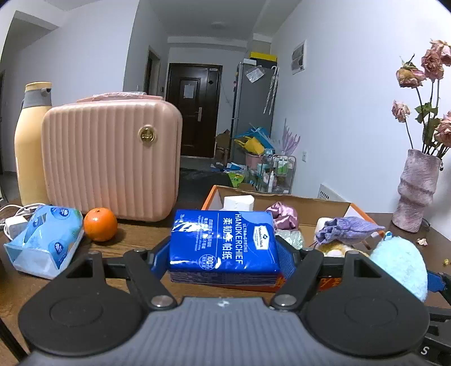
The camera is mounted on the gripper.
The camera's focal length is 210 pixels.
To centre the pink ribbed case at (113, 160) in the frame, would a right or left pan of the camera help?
left
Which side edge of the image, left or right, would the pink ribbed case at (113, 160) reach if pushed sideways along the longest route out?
right
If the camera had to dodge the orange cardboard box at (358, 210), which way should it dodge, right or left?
left
